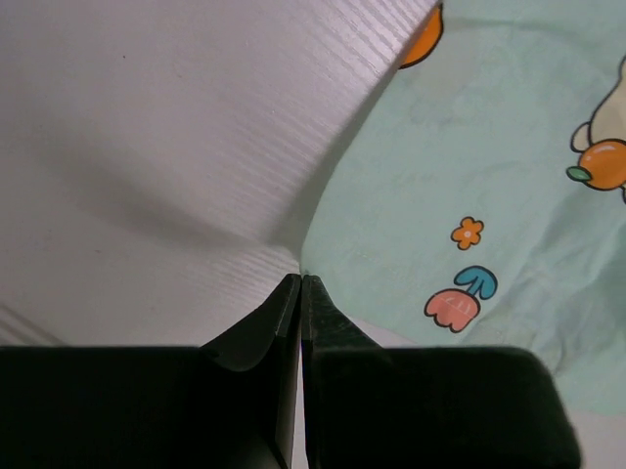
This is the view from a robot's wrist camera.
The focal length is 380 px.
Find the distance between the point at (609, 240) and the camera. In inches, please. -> 7.8 in
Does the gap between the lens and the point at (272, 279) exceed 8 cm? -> Yes
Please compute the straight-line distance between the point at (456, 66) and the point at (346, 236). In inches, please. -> 3.2 in
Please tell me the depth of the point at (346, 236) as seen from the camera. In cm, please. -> 16.8 cm
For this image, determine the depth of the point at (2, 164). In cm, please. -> 12.7 cm
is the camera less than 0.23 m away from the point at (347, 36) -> Yes
